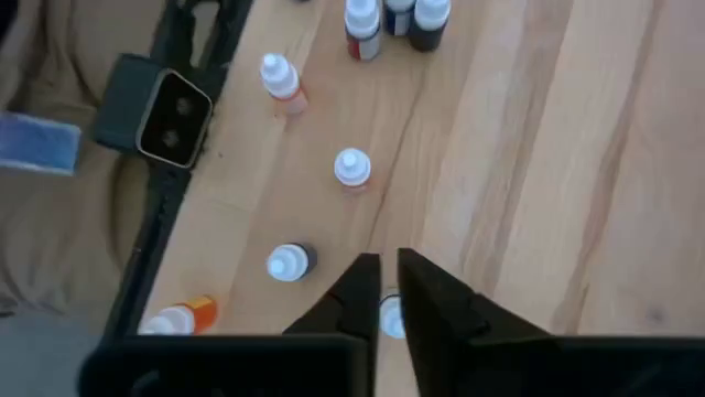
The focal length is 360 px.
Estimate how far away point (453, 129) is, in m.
0.20
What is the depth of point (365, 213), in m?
0.20
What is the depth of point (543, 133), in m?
0.20
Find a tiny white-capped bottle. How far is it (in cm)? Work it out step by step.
Location: (278, 72)
Edge pixels: (269, 92), (298, 73)
Size in pixels = sqrt((298 - 269)^2 + (92 - 73)^2) = 35 px
Physical size ≈ 1.8 cm
Depth = focal length * physical size / size in pixels = 360 * 1.8 / 35 = 18.5 cm
